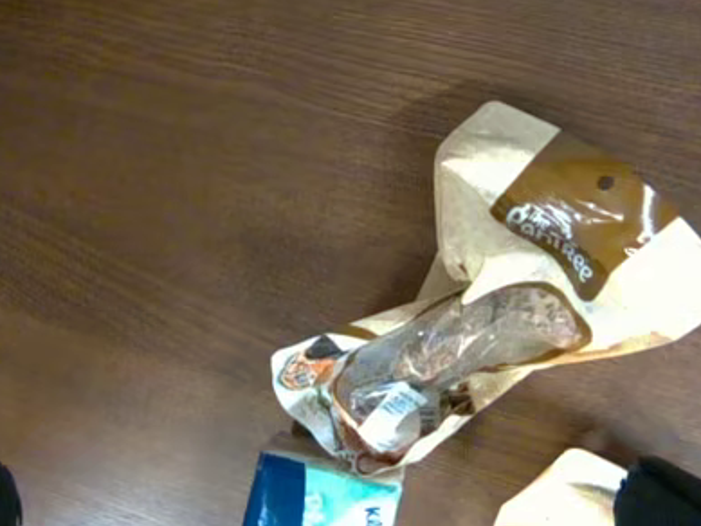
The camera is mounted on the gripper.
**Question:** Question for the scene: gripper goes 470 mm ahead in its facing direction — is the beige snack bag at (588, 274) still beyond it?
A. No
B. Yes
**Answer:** A.

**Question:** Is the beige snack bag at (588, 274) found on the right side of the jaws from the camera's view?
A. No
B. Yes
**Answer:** B.

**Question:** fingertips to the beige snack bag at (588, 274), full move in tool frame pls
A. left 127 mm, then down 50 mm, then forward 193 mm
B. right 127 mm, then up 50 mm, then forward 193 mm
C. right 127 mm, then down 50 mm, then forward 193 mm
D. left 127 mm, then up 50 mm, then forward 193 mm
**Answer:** C.

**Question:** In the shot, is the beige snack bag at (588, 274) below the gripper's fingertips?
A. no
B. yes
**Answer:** A.

